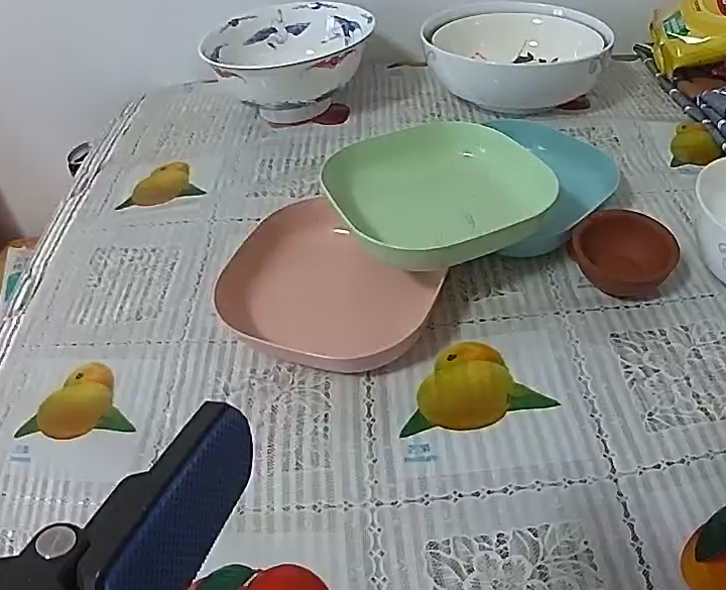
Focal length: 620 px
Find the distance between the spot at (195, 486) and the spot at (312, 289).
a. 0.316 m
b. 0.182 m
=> a
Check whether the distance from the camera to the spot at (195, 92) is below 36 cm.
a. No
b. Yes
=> a
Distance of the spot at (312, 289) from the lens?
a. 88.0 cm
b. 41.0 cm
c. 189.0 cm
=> b
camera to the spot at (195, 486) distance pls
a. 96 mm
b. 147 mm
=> a
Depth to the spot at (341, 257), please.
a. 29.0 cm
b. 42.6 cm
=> b
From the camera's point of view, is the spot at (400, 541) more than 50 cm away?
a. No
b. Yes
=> a
